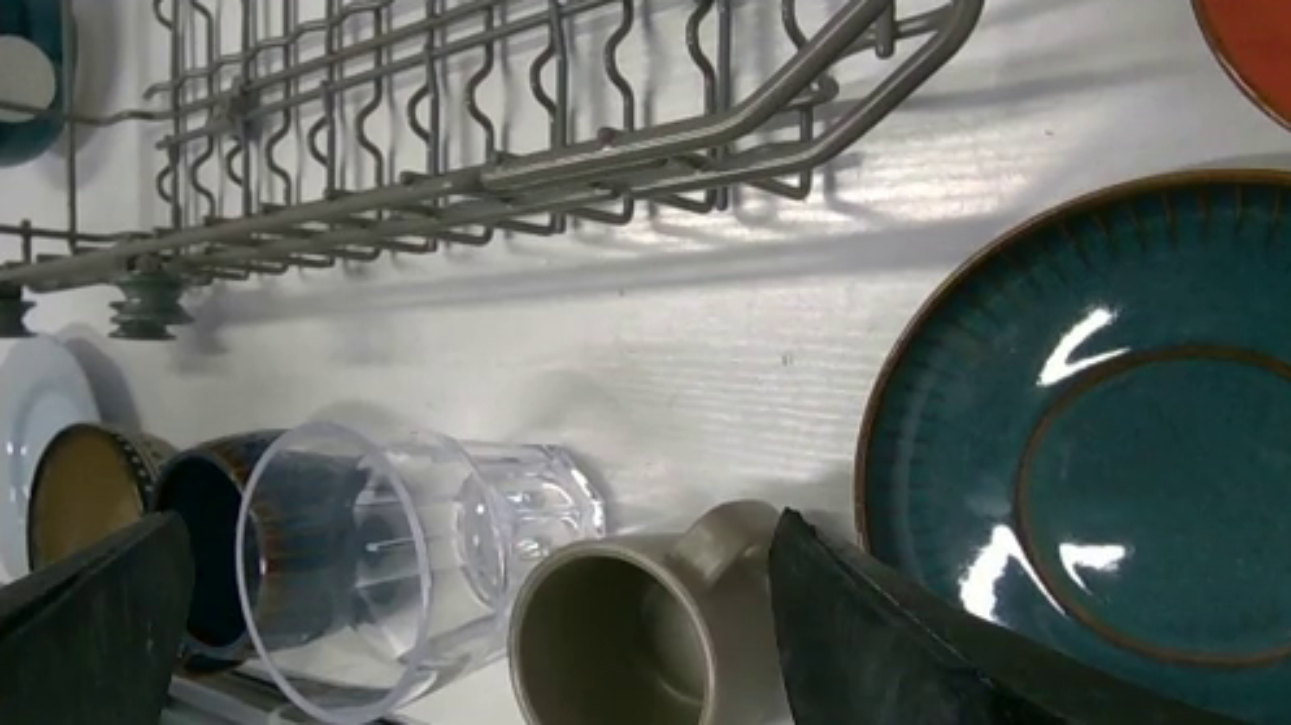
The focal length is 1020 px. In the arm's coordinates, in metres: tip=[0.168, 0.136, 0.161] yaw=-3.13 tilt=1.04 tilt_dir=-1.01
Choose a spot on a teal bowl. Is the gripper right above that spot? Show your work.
Teal bowl: pixel (1089, 463)
Going straight down, the gripper lands at: (882, 465)
Gap right in the image: about 0.045 m
Gap up in the image: about 0.003 m
Image right, in the arm's axes = (cos(yaw), sin(yaw)) = (cos(-3.13), sin(-3.13)) = (-1.000, -0.012)
Image up, in the arm's axes = (-sin(yaw), cos(yaw)) = (0.012, -1.000)
Move = gap right * image right + gap up * image up = 0.045 * (-1.000, -0.012) + 0.003 * (0.012, -1.000) = (-0.045, -0.004) m
Target = tip + move = (0.168, 0.136) + (-0.045, -0.004) = (0.123, 0.132) m
Distance to move = sqrt((-0.045)^2 + (-0.004)^2) = 0.045 m
Lined up (within 0.02 m)? 0.045 >= 0.02, so no
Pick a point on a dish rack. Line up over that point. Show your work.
Dish rack: pixel (448, 22)
Going straight down, the gripper lands at: (882, 465)
Gap right in the image: about -0.159 m
Gap up in the image: about 0.148 m
Image right, in the arm's axes = (cos(yaw), sin(yaw)) = (cos(-3.13), sin(-3.13)) = (-1.000, -0.012)
Image up, in the arm's axes = (-sin(yaw), cos(yaw)) = (0.012, -1.000)
Move = gap right * image right + gap up * image up = -0.159 * (-1.000, -0.012) + 0.148 * (0.012, -1.000) = (0.161, -0.146) m
Target = tip + move = (0.168, 0.136) + (0.161, -0.146) = (0.329, -0.010) m
Distance to move = sqrt(0.161^2 + (-0.146)^2) = 0.217 m
Lined up before the move (within 0.02 m)? 0.217 >= 0.02, so no
